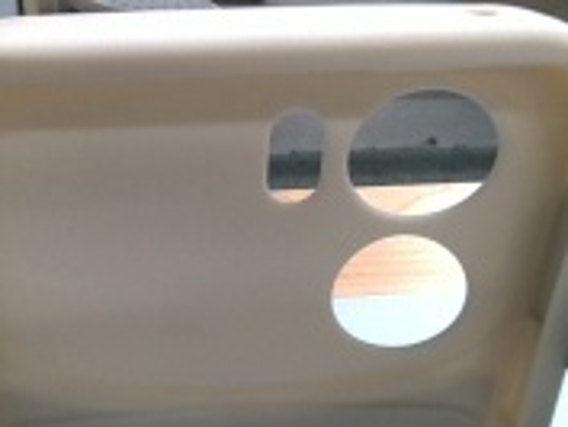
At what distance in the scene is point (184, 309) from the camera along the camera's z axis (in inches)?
3.27

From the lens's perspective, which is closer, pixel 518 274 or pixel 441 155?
pixel 518 274

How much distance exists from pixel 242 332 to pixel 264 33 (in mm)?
37

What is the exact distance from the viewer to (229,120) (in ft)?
0.24

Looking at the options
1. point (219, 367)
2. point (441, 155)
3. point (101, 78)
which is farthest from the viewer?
point (441, 155)

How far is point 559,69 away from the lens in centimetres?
7.5

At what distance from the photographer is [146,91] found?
0.07 m

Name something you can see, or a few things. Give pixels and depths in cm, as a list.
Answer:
- cream phone case (258,300): 8.4 cm

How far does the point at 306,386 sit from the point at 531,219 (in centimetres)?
3.4

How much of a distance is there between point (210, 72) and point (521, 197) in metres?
0.04

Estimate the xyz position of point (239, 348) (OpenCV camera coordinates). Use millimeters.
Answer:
(-6, 16, 87)

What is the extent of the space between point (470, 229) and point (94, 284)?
0.04 metres

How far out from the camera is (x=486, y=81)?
7.6 centimetres

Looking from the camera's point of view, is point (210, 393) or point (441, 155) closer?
point (210, 393)

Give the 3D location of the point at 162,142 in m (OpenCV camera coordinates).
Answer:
(-0.013, -0.007, 0.072)

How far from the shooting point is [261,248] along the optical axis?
0.08 meters

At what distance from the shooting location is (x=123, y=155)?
7.2 cm

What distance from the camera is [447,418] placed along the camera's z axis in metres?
0.10
